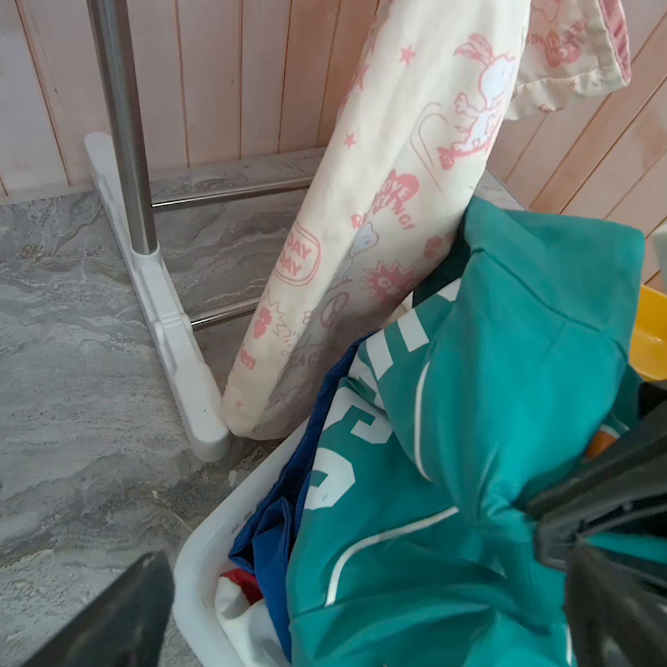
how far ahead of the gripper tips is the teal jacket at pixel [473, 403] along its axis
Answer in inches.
Estimated 2.6 in.
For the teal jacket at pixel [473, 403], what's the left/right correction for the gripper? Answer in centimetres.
3.9 cm to the right or so.
